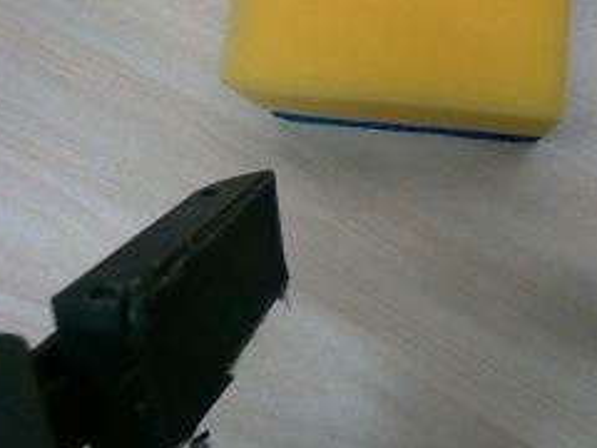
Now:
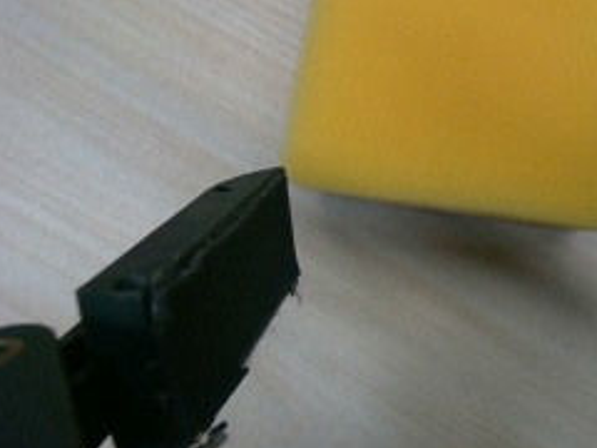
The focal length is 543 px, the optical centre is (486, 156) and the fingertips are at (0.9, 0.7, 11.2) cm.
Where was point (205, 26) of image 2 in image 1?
out of view
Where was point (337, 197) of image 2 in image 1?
[289, 117]
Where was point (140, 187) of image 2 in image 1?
[101, 123]
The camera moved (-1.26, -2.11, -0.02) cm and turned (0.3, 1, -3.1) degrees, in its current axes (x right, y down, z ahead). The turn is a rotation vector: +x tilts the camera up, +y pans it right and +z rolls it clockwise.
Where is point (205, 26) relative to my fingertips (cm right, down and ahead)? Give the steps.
Same point in image 1: out of view, so can't triangulate
Depth by eye: about 14.3 cm
Right of the camera = (x - centre x) * depth / focal length = (205 - 486) * 14.3 / 543 = -7.4 cm
Down from the camera = (y - centre y) * depth / focal length = (26 - 156) * 14.3 / 543 = -3.4 cm
From the fingertips = (right, down, depth) - fingertips = (-7.4, -3.4, 14.3) - (0.9, 0.7, 11.2) = (-8.3, -4.1, 3.1) cm
Between the fingers? no
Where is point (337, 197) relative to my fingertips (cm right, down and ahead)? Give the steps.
Same point in image 1: (289, 117)
Lens distortion: small
Corrected for the turn = (289, 117) rotated by (-0.3, -1, 3.1) degrees = (281, 109)
Parallax in y = 109 - 197 = -88 px
Pixels from centre = 109 - 156 = -47 px
Depth = (focal length * move down - pixels from centre * move ahead) / parallax = (543 * (-2.11) - (-47) * (-0.02)) / (-88) = (-1145.73 - 0.94) / (-88) = -1146.67 / (-88) = 13.0 cm
Right of the camera = (x - centre x) * depth / focal length = (337 - 486) * 13.0 / 543 = -3.6 cm
Down from the camera = (y - centre y) * depth / focal length = (197 - 156) * 13.0 / 543 = 1.0 cm
From the fingertips = (right, down, depth) - fingertips = (-3.6, 1.0, 13.0) - (0.9, 0.7, 11.2) = (-4.5, 0.3, 1.8) cm
Between the fingers? no
